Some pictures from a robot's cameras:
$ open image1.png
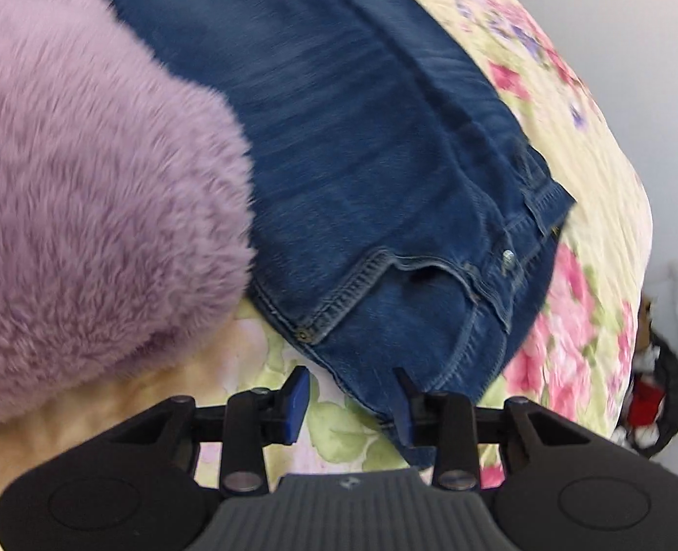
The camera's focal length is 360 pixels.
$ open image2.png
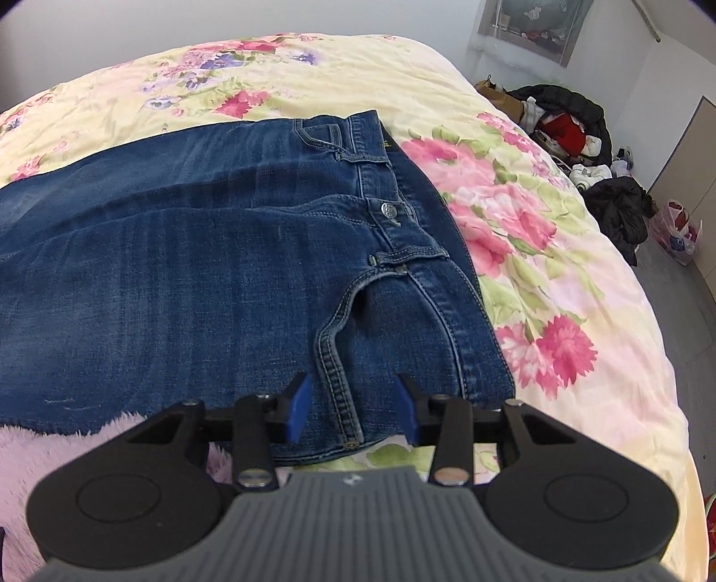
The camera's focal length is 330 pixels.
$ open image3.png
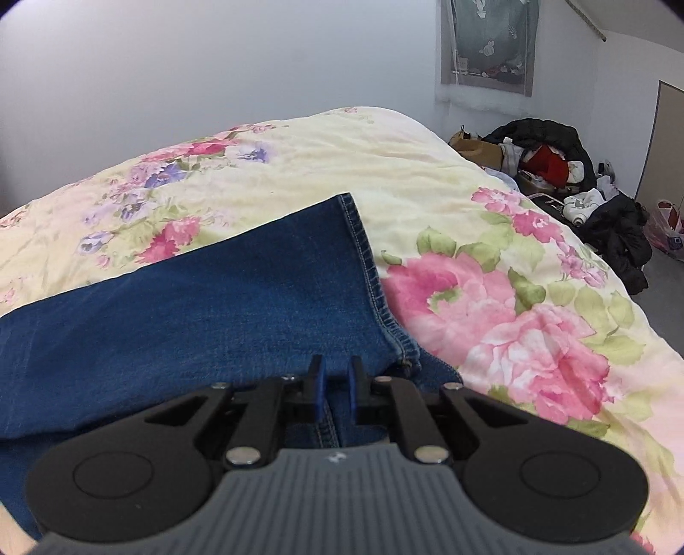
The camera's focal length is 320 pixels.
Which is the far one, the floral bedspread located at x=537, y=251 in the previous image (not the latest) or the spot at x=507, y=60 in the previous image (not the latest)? spot at x=507, y=60 in the previous image (not the latest)
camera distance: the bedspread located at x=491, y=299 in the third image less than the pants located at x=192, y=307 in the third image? No.
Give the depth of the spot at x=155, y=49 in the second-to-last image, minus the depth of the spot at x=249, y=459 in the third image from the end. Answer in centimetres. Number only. 120.9
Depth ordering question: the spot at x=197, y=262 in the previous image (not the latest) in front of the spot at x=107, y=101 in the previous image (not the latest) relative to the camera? Yes.
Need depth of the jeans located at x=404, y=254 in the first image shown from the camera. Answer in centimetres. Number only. 24.2
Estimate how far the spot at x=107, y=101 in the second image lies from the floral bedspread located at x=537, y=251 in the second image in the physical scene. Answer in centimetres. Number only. 79.1
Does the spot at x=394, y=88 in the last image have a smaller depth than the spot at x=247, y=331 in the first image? No.
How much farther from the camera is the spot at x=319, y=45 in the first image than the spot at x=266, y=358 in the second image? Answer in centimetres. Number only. 6.0
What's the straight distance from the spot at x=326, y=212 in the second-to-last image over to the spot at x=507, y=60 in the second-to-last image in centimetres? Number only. 232.0
